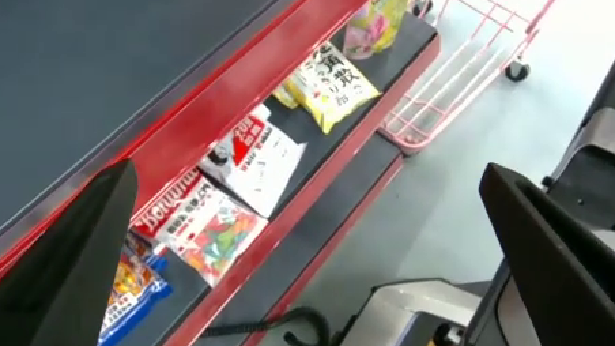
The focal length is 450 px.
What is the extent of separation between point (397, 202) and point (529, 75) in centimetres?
70.8

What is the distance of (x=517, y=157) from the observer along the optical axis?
1.413 meters

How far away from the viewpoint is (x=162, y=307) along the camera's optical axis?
0.583 metres

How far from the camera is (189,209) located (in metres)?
0.616

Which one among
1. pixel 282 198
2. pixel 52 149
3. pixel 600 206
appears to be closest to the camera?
pixel 52 149

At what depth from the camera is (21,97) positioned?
24.6 cm

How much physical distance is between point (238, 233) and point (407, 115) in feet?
2.707

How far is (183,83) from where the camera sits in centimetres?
25.7

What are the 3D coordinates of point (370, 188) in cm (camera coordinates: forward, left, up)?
(118.6, -16.4, -4.5)

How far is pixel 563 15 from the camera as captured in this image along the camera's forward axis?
1.759 meters

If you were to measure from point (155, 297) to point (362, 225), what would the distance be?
74.9cm

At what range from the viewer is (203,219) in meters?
0.620

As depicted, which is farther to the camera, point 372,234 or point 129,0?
point 372,234

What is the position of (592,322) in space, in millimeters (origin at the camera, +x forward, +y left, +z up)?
(85, -53, -28)

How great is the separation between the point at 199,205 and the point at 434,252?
2.654 feet

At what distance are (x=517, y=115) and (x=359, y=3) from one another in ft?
4.265

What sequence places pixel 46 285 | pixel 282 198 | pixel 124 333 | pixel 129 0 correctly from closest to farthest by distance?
1. pixel 46 285
2. pixel 129 0
3. pixel 124 333
4. pixel 282 198

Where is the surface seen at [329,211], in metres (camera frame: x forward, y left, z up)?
(1.135, -0.055, -0.102)

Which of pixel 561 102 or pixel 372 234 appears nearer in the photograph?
pixel 372 234

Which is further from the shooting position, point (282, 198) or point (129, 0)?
point (282, 198)

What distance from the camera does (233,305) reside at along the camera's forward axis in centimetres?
99.5

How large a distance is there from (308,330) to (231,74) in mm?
927

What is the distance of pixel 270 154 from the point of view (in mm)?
687
